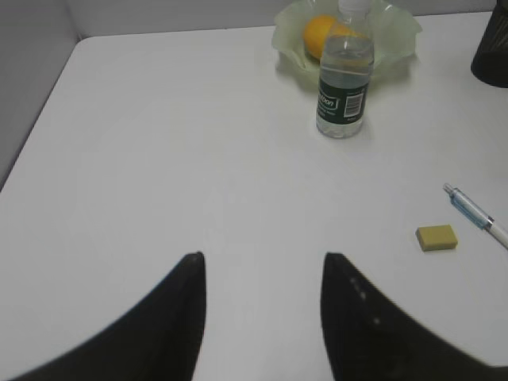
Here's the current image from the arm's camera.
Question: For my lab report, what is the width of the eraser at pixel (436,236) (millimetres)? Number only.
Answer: 25

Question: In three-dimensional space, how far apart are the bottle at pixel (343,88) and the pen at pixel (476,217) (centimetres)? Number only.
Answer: 19.2

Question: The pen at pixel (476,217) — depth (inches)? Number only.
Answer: 15.7

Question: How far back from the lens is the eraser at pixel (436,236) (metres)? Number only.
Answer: 0.382

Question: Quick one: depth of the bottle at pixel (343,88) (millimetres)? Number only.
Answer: 437

